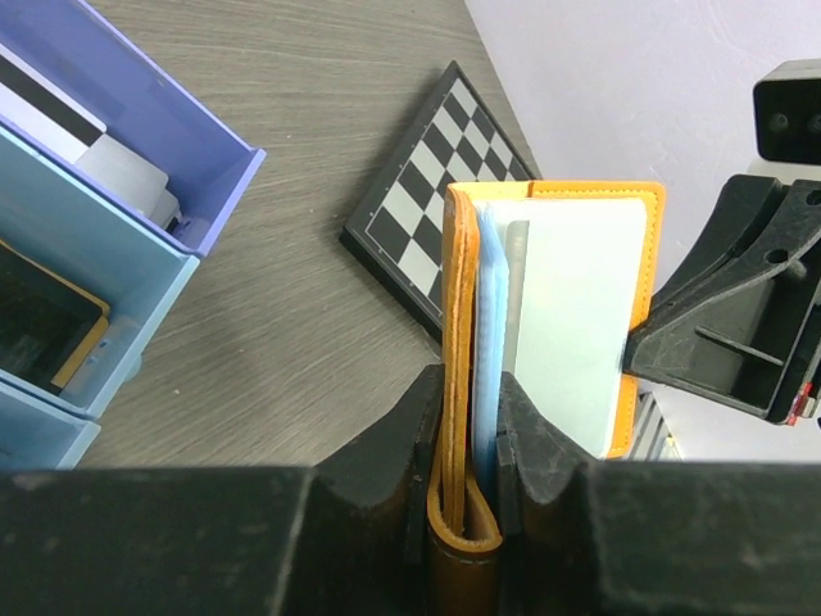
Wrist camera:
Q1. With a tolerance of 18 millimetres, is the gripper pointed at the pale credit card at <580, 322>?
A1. no

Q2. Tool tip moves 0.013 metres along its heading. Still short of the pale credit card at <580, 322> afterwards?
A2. yes

